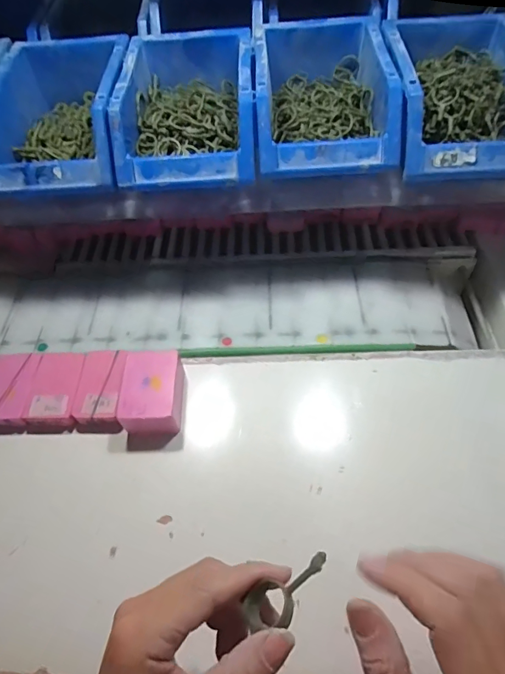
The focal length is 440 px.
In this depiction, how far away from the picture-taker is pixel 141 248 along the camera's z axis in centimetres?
54.5

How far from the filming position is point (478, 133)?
0.391 metres

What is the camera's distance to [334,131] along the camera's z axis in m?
0.393

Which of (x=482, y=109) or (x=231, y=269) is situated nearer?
(x=482, y=109)

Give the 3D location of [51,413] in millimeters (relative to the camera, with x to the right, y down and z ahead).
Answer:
(-185, 70, 400)

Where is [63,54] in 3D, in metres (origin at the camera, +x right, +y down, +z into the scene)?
(-0.198, -0.296, 0.457)

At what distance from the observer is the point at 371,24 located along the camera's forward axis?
17.10 inches

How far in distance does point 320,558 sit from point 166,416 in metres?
0.192

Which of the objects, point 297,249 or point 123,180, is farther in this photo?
point 297,249

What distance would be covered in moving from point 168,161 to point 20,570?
0.356m

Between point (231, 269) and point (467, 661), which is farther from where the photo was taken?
point (231, 269)

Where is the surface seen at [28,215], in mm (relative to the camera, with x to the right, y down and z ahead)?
(-221, -120, 431)

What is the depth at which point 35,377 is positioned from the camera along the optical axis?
16.48 inches

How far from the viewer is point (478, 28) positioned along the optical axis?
427mm

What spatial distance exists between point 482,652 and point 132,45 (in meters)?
0.534

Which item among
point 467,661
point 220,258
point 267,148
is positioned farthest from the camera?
point 220,258

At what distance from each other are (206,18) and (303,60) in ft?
0.496

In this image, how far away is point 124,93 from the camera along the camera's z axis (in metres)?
0.383

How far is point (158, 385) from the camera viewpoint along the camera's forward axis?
1.272 feet

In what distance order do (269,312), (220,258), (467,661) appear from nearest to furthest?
(467,661) < (269,312) < (220,258)

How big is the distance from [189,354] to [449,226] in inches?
13.70

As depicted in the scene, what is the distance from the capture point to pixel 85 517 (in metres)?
0.364

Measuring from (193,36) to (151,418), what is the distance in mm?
381
